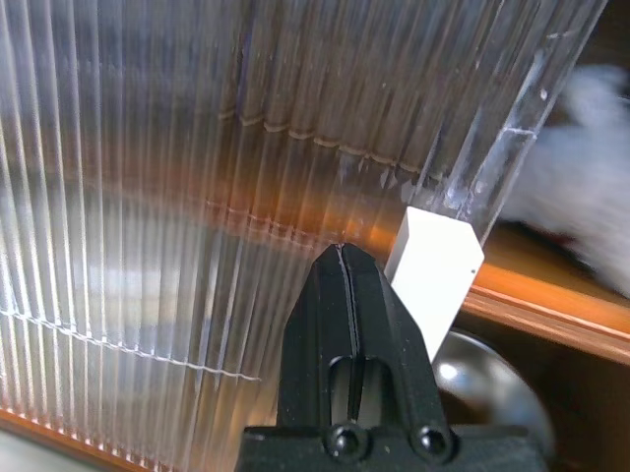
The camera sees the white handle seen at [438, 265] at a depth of 9.7cm.
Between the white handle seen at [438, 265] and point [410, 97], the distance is 5.1cm.
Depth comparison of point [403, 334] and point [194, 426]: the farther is point [194, 426].
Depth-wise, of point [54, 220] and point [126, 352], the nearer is point [54, 220].
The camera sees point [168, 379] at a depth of 19.8cm.
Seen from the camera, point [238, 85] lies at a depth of 12.2cm.
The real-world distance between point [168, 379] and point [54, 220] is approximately 9.4cm.
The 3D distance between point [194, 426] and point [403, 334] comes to 17.6cm.
